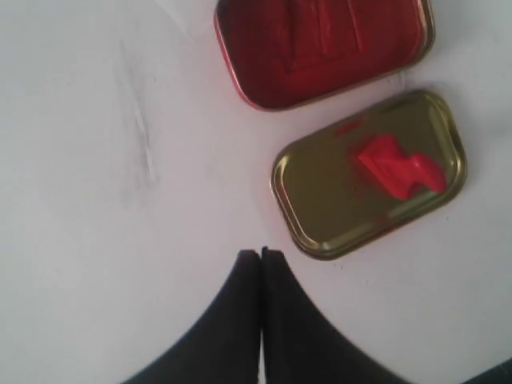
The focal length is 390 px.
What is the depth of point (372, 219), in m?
0.273
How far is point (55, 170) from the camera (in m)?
0.235
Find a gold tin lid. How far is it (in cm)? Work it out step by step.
Pixel: (340, 198)
Endpoints: (283, 214), (458, 135)
Size in the image = √((458 − 283)² + (214 − 135)²) = 192 px
Actual size ≈ 13.3 cm
Distance from the camera = focal length × actual size ÷ size in the image = 390 × 13.3 ÷ 192 = 27.0 cm
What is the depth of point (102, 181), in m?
0.239
